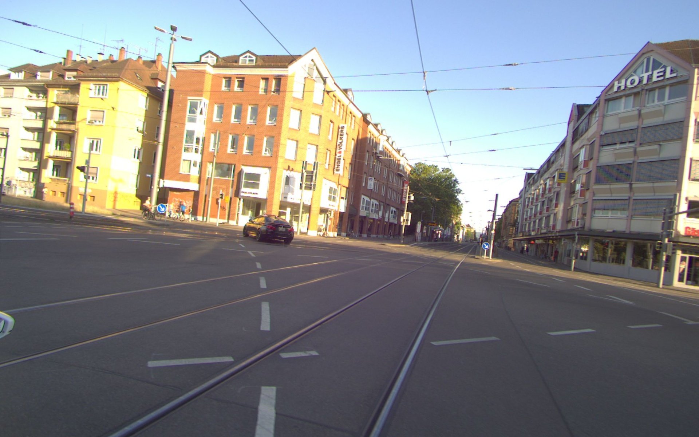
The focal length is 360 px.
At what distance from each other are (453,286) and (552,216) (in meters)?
47.7

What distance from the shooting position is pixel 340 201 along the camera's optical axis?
47.2m

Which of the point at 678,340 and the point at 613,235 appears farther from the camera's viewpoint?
the point at 613,235

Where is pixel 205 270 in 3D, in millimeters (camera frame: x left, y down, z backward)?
(3442, 968, -8516)

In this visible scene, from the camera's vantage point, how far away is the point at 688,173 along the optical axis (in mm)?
27944

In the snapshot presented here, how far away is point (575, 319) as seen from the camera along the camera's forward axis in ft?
26.3

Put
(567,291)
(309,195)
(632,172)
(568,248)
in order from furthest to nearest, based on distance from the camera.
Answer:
1. (568,248)
2. (309,195)
3. (632,172)
4. (567,291)

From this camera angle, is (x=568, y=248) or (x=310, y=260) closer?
(x=310, y=260)

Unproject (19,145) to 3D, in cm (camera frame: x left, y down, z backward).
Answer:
(4628, -1109, -5013)

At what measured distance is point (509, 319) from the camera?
7257mm

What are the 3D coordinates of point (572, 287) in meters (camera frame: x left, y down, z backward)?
(-9.38, 2.42, -15.24)

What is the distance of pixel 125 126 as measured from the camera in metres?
43.8

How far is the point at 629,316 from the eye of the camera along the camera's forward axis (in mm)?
9394

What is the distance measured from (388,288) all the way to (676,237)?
29898 millimetres

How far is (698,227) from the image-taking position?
27868mm

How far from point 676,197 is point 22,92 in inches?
2953

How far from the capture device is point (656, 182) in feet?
95.5

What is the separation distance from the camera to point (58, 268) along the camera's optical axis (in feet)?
22.1

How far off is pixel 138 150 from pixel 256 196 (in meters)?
21.5

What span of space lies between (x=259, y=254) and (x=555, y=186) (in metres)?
50.6

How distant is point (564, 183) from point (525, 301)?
42420 mm

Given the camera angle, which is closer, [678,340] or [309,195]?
[678,340]

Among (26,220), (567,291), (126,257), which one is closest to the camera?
(126,257)
